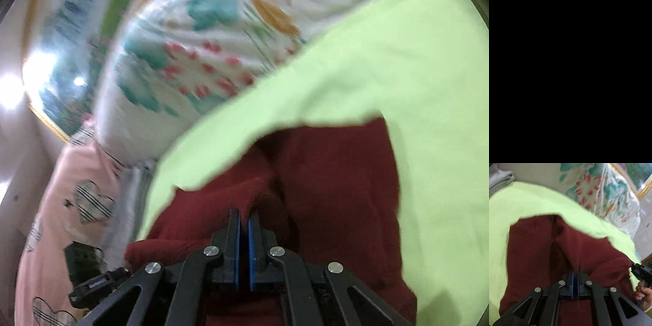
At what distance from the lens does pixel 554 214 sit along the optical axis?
24.1cm

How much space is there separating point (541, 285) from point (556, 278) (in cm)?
3.2

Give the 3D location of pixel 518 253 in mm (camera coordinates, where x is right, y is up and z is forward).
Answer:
(-102, -16, 130)

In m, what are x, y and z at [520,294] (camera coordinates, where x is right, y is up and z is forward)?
(-0.085, -0.080, 0.092)

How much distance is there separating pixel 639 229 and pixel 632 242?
72.7 centimetres

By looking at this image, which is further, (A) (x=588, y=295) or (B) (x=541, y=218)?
(B) (x=541, y=218)

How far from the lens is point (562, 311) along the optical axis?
0.113 metres

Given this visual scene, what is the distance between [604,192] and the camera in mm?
379

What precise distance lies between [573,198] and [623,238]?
566 mm

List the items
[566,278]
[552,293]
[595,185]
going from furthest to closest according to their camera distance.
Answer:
[595,185] → [566,278] → [552,293]

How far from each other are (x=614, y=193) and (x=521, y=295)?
2.146ft

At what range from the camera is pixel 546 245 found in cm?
17.5

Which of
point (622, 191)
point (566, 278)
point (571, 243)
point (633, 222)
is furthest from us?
point (633, 222)

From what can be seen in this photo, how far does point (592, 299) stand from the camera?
2.06 inches

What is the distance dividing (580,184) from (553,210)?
0.744 feet

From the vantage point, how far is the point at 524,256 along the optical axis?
0.439 feet

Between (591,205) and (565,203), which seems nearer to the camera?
(565,203)

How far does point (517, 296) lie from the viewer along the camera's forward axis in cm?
8.8

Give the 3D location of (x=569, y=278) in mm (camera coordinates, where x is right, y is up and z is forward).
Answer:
(-2, -38, 84)

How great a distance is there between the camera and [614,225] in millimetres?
601

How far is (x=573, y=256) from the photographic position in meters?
0.130

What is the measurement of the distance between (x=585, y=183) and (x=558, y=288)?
0.454 m

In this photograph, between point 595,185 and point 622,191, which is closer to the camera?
point 595,185
